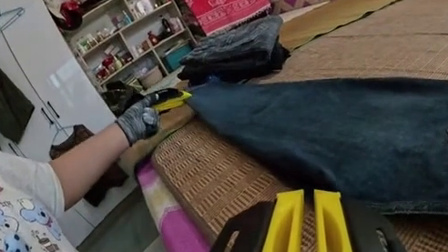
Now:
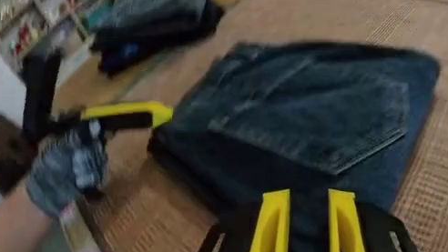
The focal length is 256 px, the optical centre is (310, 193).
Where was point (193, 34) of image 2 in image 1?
[264, 69]
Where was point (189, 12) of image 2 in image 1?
[261, 51]
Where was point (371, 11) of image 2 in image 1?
[404, 47]
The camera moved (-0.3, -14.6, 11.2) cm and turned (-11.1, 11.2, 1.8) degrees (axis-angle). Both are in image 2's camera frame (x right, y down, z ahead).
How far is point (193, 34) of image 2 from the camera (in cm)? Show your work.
Match in image 1: (264, 69)
Lens distortion: too large to triangulate
Estimated depth ~ 56.5 cm
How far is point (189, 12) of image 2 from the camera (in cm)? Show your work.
Match in image 1: (261, 51)
Lens distortion: too large to triangulate
Estimated depth ~ 51.4 cm
